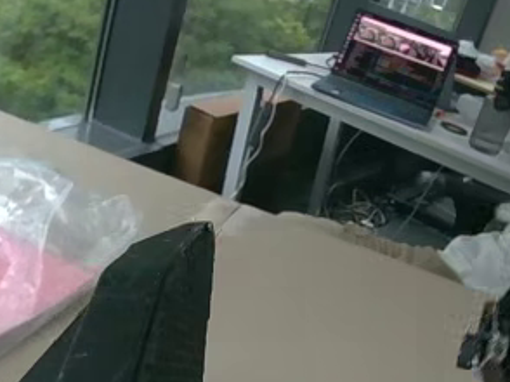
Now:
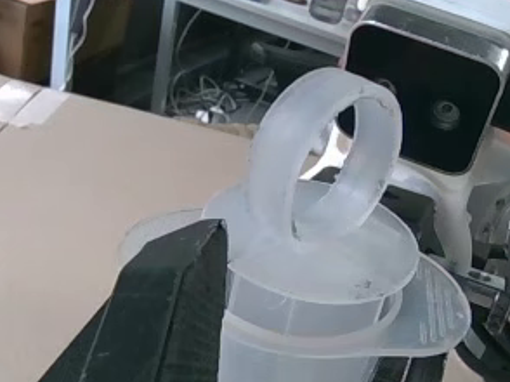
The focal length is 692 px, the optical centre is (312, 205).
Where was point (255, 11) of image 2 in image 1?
[417, 138]
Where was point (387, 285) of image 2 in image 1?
out of view
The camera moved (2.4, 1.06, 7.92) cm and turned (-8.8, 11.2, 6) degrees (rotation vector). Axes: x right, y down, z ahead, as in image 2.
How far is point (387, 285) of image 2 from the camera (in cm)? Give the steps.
In image 1: out of view, so can't triangulate
Estimated depth ~ 13.6 cm
